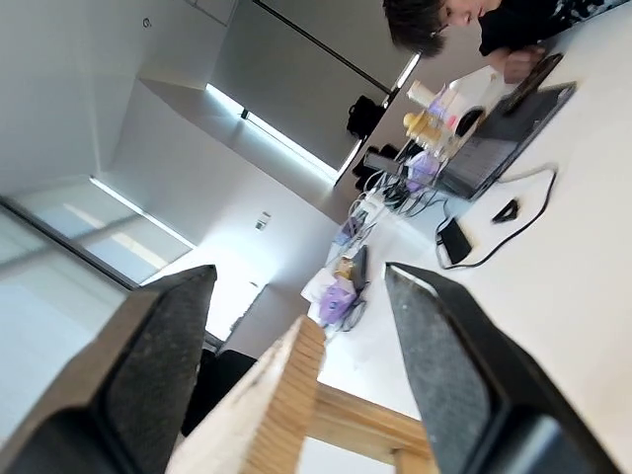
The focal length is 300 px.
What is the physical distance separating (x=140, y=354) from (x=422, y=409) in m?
0.07

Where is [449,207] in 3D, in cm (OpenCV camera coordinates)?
(32.0, -10.7, 69.5)

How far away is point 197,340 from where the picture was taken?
0.09m

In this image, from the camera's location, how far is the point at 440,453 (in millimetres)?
68

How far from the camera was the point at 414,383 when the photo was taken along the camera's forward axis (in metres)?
0.08

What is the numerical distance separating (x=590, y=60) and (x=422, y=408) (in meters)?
0.77

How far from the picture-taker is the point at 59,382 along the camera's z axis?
0.05 meters

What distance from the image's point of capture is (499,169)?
1.916 ft

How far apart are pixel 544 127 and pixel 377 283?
1.545ft

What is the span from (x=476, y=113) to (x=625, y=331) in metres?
0.84

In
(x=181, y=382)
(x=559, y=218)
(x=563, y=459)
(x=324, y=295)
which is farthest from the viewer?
(x=324, y=295)

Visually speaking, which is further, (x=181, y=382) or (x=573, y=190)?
(x=573, y=190)

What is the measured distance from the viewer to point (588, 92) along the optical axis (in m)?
0.49

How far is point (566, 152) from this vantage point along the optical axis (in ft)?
1.47

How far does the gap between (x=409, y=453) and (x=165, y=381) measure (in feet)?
0.70

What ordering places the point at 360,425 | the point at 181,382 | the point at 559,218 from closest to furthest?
the point at 181,382
the point at 360,425
the point at 559,218

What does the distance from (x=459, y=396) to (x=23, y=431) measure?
76mm

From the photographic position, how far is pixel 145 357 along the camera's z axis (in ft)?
0.21

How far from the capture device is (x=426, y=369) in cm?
7.5

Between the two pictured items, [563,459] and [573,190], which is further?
[573,190]

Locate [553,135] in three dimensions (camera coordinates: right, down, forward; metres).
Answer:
(0.406, -0.199, 0.503)

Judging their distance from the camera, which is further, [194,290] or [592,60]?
[592,60]

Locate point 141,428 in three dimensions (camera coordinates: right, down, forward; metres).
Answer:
(-0.035, 0.036, 0.061)
